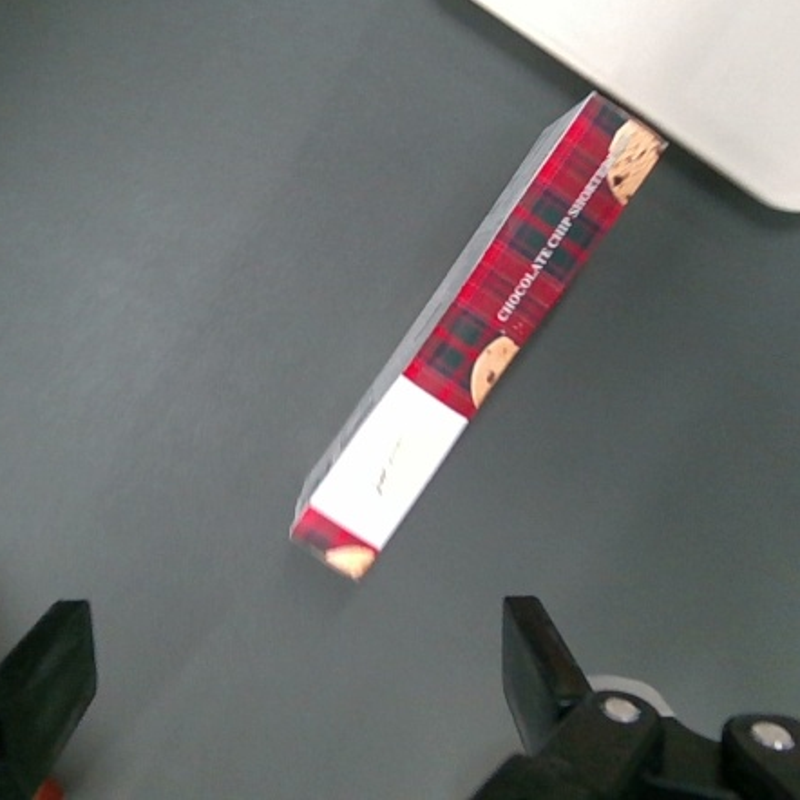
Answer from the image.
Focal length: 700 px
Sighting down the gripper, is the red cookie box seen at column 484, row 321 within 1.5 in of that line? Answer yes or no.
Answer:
no
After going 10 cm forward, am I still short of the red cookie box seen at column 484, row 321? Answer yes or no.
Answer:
yes
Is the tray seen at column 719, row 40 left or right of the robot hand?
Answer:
right
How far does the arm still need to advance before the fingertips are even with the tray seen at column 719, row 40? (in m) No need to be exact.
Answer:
0.25 m
